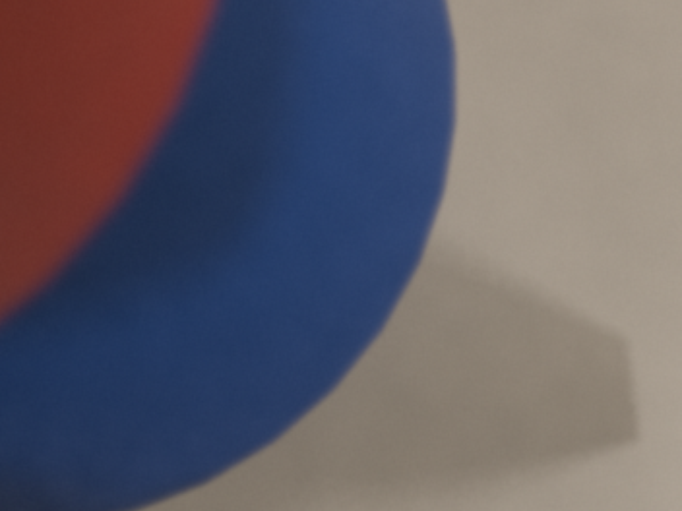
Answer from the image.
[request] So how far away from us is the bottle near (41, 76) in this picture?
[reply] 1.4 cm.
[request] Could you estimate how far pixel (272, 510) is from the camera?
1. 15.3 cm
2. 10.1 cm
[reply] 1.
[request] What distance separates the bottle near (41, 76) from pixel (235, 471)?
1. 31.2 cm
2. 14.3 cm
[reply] 2.
